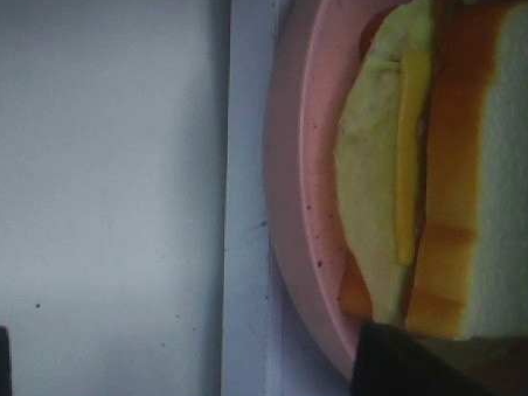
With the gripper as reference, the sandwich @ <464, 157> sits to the right.
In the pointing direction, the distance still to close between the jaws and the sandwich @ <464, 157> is 0.11 m.
